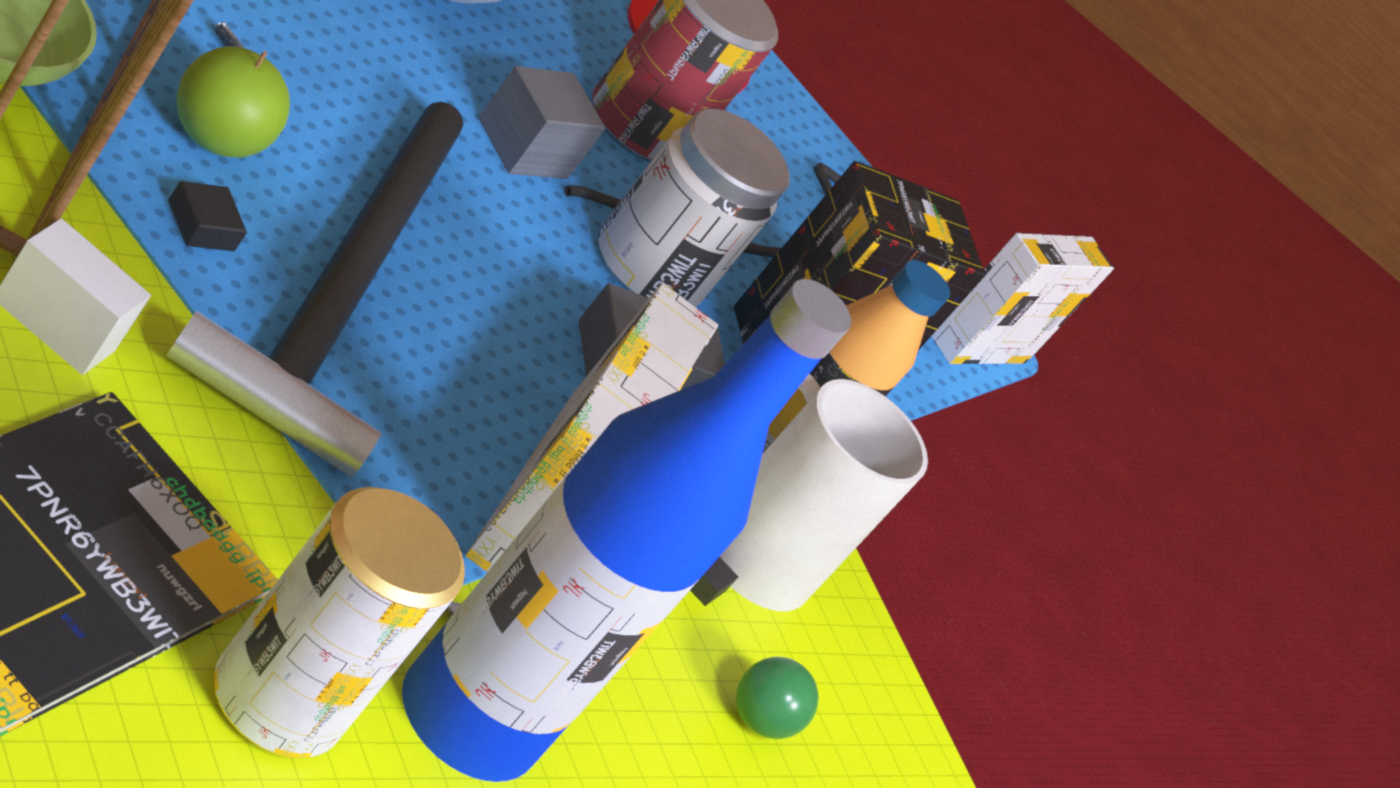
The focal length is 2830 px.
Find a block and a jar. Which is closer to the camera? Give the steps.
Block: at (207, 216), depth: about 147.3 cm
Jar: at (695, 207), depth: about 162.8 cm
Compare the depths: 147.3 < 162.8
Closer: block
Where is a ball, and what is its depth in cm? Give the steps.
Position in the image: (777, 697)
Opposite edges: (748, 669), (806, 726)
Apparent size = sqrt((806 - 748)^2 + (726 - 669)^2) = 81 px
Real size: about 4.1 cm
Depth = focal length * real size / apparent size = 2830 * 4.1 / 81 = 143.2 cm
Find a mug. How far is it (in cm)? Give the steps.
Position in the image: (823, 491)
Opposite edges: (767, 607), (880, 394)
Apparent size = sqrt((880 - 767)^2 + (607 - 394)^2) = 241 px
Real size: about 13.2 cm
Depth = focal length * real size / apparent size = 2830 * 13.2 / 241 = 155.0 cm
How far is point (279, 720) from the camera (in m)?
1.256
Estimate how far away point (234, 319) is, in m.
1.457
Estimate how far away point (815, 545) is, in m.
1.518
